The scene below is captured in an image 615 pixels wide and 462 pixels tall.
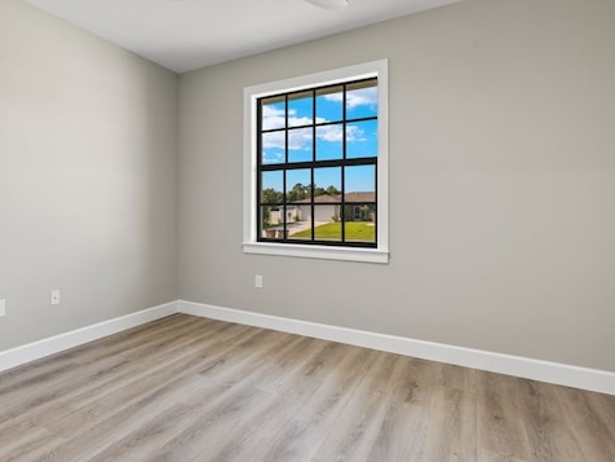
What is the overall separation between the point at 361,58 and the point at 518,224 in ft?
5.74

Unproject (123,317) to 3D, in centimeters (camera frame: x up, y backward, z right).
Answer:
(-82, -337, -175)

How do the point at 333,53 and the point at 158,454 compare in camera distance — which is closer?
the point at 158,454

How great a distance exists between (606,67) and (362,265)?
6.69 ft

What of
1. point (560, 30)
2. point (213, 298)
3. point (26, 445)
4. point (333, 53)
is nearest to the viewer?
point (26, 445)

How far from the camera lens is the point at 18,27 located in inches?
95.9

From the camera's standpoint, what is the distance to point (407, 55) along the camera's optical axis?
115 inches

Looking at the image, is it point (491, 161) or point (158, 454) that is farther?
point (491, 161)

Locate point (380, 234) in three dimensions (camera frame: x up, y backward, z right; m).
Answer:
(-0.03, -3.08, 0.58)

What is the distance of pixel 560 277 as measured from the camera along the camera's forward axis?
2.58 metres

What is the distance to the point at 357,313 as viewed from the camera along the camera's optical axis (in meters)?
3.20

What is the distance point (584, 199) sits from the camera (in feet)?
8.22

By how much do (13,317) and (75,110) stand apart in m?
1.68

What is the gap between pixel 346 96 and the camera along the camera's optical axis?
10.8 feet

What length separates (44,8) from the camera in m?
2.56

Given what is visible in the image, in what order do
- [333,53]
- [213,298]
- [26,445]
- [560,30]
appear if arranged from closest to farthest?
[26,445] < [560,30] < [333,53] < [213,298]

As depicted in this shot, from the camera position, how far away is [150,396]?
220 cm

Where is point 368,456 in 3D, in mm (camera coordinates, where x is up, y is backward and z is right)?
(-1031, -1773, 272)

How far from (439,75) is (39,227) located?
3254 mm

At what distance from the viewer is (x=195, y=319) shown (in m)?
3.79

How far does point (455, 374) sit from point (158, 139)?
339 cm

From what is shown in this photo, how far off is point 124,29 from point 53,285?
2195 millimetres
